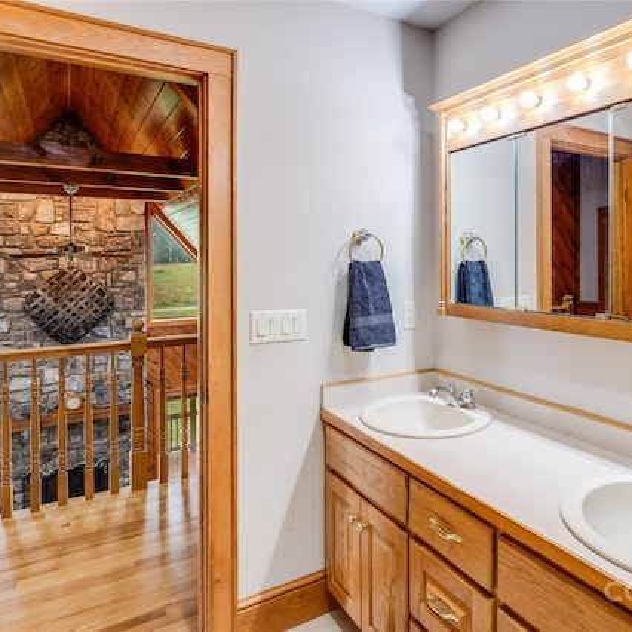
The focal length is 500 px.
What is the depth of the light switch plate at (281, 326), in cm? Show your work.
Edges: (250, 327), (306, 325)
Actual size ≈ 20.7 cm
Size in pixels = √((306 - 250)² + (327 - 325)²) = 56 px
Depth = focal length · actual size / size in pixels = 500 · 20.7 / 56 = 184.8 cm
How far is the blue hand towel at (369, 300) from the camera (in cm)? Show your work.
Edges: (368, 260), (368, 351)
Actual size ≈ 35.7 cm
Size in pixels = 351 - 260 = 91 px
Depth = focal length · actual size / size in pixels = 500 · 35.7 / 91 = 196.2 cm
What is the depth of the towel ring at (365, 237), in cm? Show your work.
Edges: (348, 245), (383, 245)
Actual size ≈ 14.2 cm
Size in pixels = 383 - 348 = 35 px
Depth = focal length · actual size / size in pixels = 500 · 14.2 / 35 = 202.9 cm
